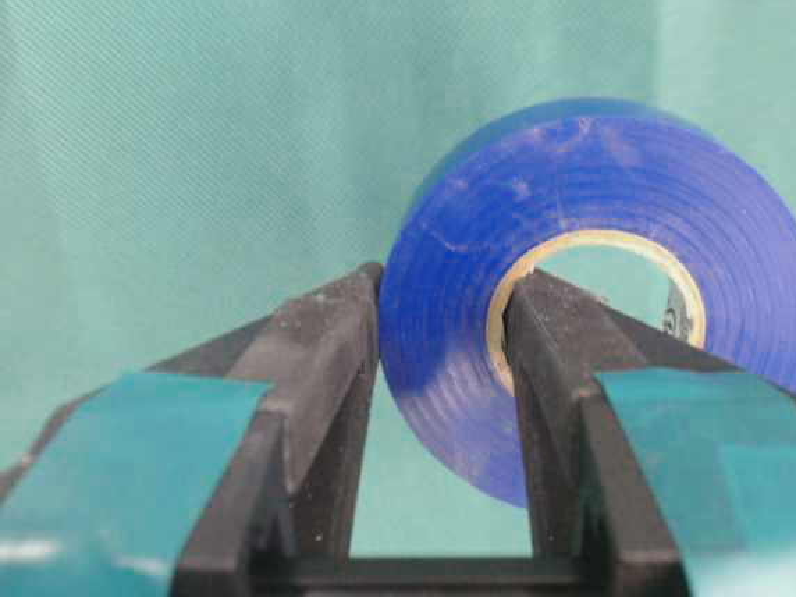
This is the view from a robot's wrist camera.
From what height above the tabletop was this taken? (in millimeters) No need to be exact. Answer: 222 millimeters
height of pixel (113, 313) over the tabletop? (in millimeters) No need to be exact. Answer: 0 millimeters
